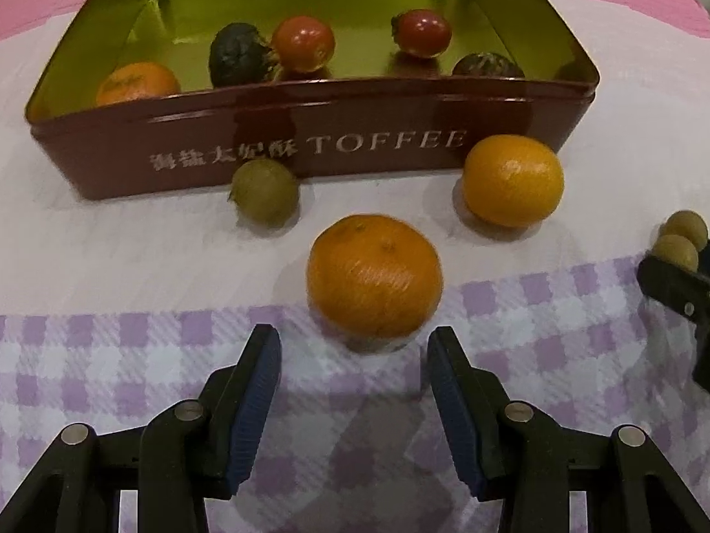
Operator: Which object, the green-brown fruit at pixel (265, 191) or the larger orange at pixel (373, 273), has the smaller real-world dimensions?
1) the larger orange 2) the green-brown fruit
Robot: 2
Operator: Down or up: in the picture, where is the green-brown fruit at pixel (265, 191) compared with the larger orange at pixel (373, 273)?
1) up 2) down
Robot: 1
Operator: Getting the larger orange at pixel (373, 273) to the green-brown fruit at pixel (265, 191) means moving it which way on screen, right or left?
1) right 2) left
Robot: 2
